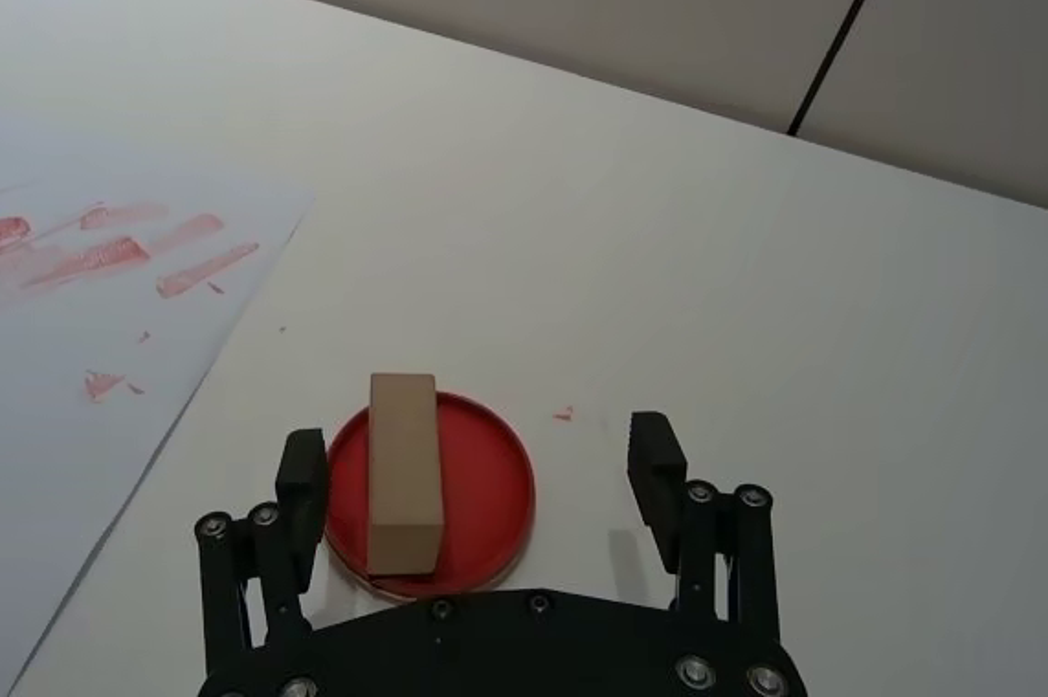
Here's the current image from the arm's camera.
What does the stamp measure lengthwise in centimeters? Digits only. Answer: 5.6
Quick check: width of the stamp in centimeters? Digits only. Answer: 1.9
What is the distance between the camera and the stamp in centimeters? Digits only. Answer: 19.7
